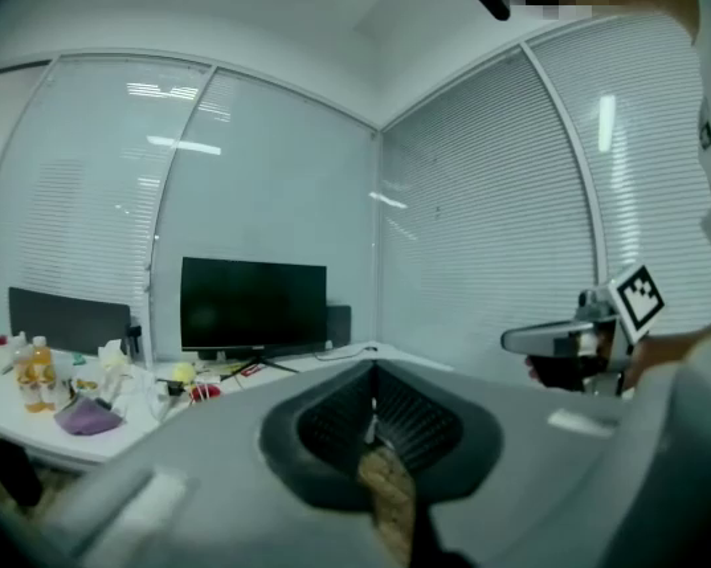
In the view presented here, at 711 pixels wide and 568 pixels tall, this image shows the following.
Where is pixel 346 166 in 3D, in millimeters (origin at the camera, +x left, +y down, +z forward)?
(62, -740, 1127)

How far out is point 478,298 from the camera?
0.77 meters

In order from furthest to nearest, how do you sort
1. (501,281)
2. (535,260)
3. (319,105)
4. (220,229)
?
(319,105) → (220,229) → (501,281) → (535,260)

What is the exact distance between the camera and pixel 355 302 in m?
1.21

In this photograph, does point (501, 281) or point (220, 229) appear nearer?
point (501, 281)

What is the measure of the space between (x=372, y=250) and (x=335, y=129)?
0.84 metres

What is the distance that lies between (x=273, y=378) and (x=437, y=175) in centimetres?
120.7

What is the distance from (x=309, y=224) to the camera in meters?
1.02

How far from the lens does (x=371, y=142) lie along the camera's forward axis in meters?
1.23

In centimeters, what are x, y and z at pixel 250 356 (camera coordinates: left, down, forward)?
(47.0, 33.5, 83.5)

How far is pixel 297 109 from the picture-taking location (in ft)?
2.99

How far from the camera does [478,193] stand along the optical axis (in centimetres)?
73.9

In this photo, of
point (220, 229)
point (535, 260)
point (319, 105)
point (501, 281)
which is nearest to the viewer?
point (535, 260)

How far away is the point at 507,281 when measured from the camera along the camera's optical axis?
0.67 metres

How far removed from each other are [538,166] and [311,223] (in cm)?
107.9

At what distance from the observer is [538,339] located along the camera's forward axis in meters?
0.16

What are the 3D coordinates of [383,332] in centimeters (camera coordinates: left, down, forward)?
(-17.3, 31.0, 124.3)

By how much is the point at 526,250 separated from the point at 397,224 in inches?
27.75

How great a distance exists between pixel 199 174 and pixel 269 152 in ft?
1.20

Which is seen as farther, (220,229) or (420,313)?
(420,313)

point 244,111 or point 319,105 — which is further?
point 319,105

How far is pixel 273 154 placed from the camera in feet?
2.87

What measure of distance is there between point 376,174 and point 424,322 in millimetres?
1022
